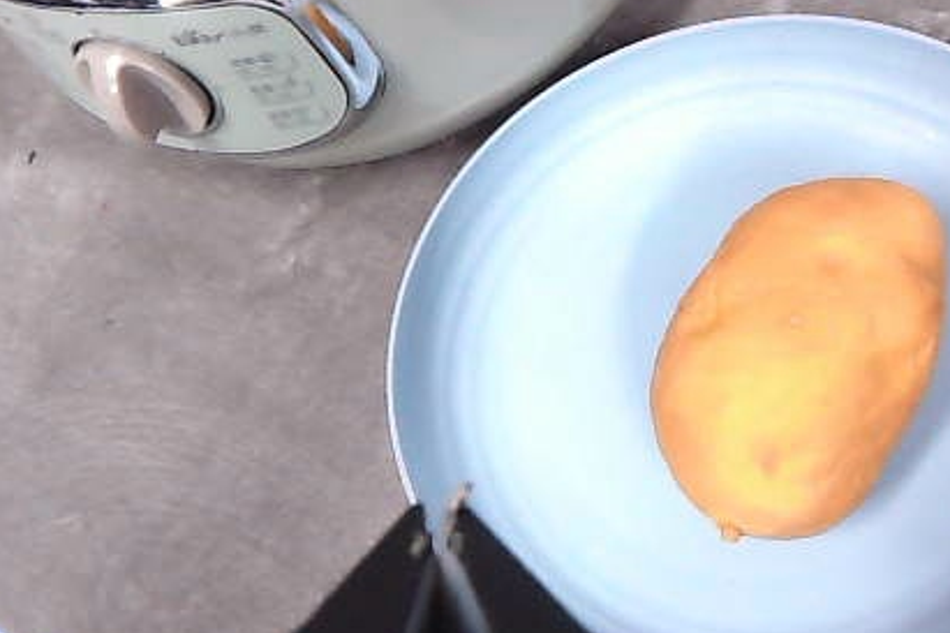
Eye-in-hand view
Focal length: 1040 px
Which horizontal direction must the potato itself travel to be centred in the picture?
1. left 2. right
1
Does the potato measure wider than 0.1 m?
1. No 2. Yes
1
